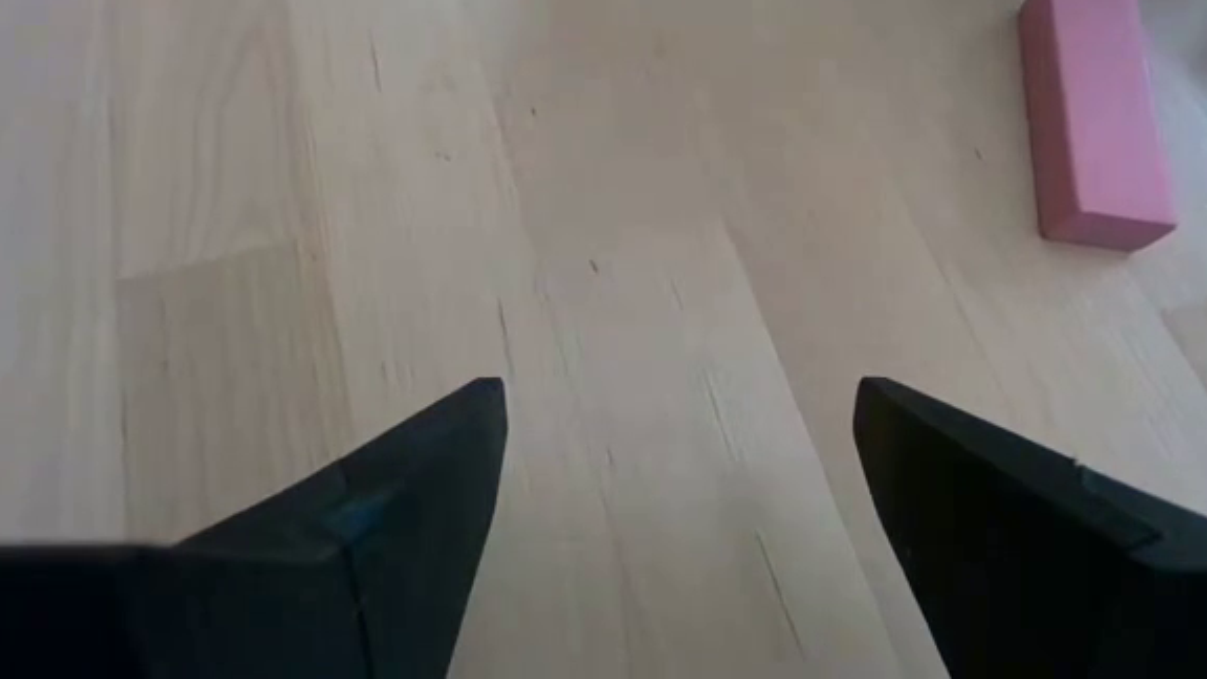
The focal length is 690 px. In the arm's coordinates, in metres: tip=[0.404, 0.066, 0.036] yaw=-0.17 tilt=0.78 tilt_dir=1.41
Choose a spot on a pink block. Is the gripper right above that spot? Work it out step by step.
Pink block: at (1101, 164)
Where the gripper would land: (671, 465)
Error right in the picture ~ 0.103 m
Error up in the picture ~ 0.069 m
Picture right, in the arm's axes = (cos(yaw), sin(yaw)) = (cos(-0.17), sin(-0.17)) = (0.986, -0.169)
Picture up, in the arm's axes = (-sin(yaw), cos(yaw)) = (0.169, 0.986)
Move = error right * picture right + error up * picture up = 0.103 * (0.986, -0.169) + 0.069 * (0.169, 0.986) = (0.113, 0.051) m
New position = tip + move = (0.404, 0.066) + (0.113, 0.051) = (0.517, 0.117) m
Distance to move = sqrt(0.113**2 + 0.051**2) = 0.124 m
Lined up (within 0.02 m)? 0.124 >= 0.02, so no
